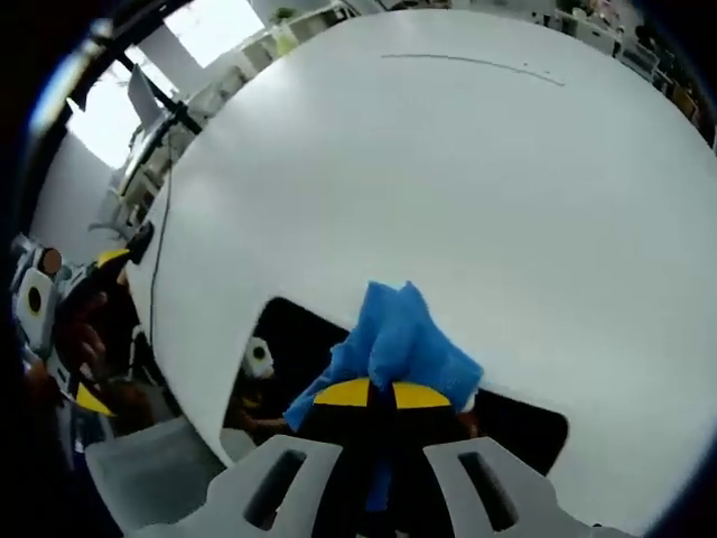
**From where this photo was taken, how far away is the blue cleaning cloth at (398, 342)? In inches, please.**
4.4 in from the camera.

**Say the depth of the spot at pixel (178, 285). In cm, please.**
It's 22.5 cm away.

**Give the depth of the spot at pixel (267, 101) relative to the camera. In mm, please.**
The depth is 319 mm.

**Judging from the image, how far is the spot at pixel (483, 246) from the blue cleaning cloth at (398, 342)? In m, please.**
The distance is about 0.083 m.

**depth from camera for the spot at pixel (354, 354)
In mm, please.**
Looks like 121 mm.

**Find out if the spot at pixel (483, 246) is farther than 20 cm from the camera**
no

